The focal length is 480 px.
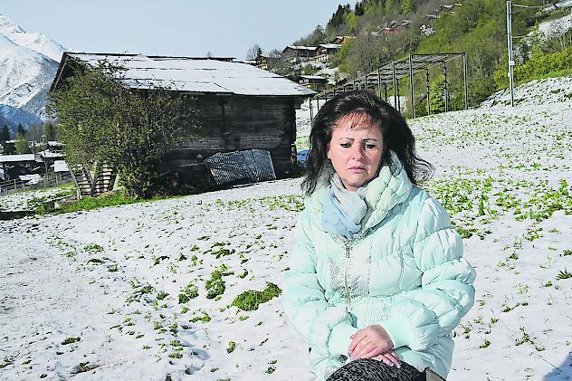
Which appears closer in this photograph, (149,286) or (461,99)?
(149,286)

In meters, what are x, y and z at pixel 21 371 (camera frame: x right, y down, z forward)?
(-2.77, 1.90, 5.06)

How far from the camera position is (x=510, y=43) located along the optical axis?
93.3 ft

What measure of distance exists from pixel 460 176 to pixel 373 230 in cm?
1333

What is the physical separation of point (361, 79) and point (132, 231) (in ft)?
83.7

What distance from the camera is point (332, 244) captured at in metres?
2.35

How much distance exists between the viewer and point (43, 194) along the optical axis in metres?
29.1

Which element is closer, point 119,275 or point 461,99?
point 119,275

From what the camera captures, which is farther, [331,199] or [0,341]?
[0,341]

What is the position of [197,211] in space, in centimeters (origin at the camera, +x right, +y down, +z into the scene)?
(-245, 58, 1340)

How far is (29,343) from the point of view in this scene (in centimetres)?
580

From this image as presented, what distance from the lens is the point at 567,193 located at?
931 cm

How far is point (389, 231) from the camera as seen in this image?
2.24 meters

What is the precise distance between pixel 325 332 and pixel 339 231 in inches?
18.2

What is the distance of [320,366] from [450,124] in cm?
2768

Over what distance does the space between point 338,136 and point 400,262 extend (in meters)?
0.67

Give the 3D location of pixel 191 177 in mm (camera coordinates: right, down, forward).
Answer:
(-4024, -539, 20523)

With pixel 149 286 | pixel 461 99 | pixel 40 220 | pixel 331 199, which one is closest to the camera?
pixel 331 199

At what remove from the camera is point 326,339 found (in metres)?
2.14

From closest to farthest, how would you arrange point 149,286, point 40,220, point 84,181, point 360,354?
point 360,354, point 149,286, point 40,220, point 84,181

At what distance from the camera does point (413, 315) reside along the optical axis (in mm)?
1981

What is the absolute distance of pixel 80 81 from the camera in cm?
1870

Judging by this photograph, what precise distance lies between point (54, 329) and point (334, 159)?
5351 millimetres
